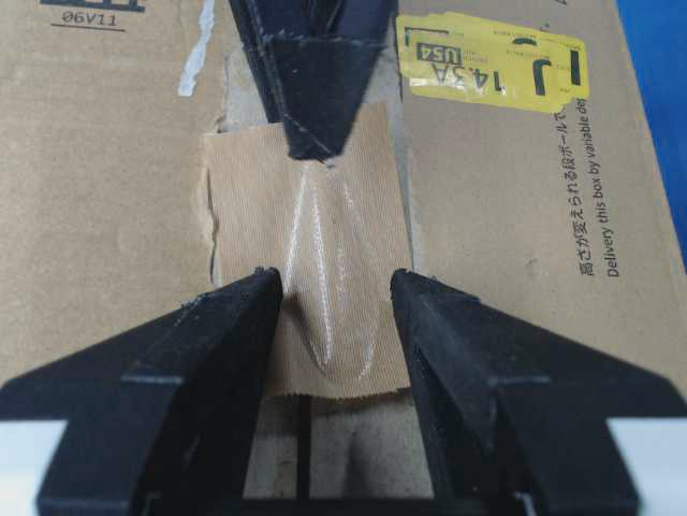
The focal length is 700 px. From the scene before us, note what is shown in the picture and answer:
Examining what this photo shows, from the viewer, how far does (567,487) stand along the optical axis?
0.242 ft

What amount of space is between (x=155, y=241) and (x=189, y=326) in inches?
2.64

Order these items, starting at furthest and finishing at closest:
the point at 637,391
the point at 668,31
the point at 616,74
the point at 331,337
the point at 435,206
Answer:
the point at 668,31 → the point at 616,74 → the point at 435,206 → the point at 331,337 → the point at 637,391

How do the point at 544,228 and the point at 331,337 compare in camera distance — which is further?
the point at 544,228

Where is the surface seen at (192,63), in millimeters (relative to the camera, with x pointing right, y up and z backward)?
(-41, 58, -198)

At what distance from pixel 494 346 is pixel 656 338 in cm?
10.9

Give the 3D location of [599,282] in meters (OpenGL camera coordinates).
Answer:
(0.074, -0.004, -0.196)

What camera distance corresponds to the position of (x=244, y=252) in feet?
0.58

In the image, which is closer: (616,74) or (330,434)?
(330,434)

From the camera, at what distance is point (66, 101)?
0.19 m

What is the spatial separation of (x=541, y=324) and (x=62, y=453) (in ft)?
0.45

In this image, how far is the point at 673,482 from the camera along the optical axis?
0.08m

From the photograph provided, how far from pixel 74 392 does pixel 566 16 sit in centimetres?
20.9

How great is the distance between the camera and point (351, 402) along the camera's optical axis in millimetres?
171

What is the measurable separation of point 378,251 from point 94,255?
0.07 meters

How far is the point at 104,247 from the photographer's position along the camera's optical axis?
0.18m

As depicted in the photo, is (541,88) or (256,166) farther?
(541,88)

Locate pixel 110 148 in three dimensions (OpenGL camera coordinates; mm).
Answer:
(-61, 32, -188)

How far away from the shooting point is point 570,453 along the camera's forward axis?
0.08 metres

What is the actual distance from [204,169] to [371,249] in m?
0.05

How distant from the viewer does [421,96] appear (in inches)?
8.18

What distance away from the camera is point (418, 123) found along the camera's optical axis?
20.4 centimetres

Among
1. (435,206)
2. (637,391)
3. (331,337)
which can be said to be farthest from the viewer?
(435,206)
